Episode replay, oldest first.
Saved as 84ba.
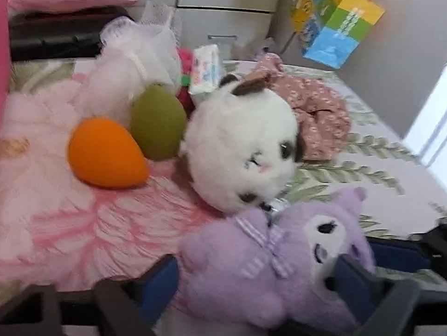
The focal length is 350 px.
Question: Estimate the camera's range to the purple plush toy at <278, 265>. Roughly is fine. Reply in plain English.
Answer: Close to 6 inches.

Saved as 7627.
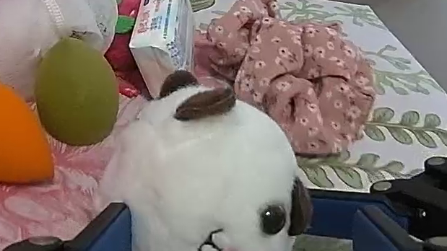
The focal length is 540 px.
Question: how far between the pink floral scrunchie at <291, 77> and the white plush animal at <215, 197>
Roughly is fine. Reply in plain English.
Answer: Best guess: 5 inches.

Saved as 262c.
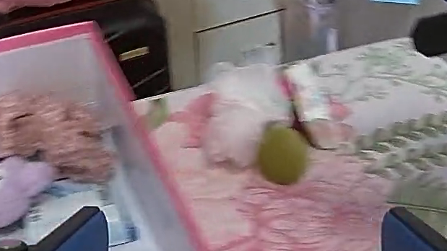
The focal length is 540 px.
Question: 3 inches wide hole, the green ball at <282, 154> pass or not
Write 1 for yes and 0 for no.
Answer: 1

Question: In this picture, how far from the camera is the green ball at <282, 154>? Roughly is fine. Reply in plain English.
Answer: About 17 inches from the camera.

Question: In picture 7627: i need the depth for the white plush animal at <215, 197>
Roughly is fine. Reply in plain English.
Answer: It's about 6 inches away.

